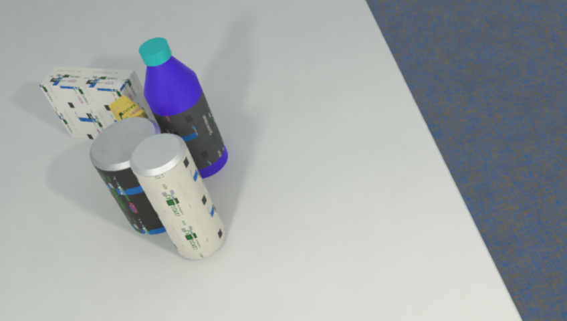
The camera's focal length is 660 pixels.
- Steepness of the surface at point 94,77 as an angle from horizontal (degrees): 0°
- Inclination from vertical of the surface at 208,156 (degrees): 0°
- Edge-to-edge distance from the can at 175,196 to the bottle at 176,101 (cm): 6.3 cm
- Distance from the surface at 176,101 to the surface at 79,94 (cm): 17.4 cm
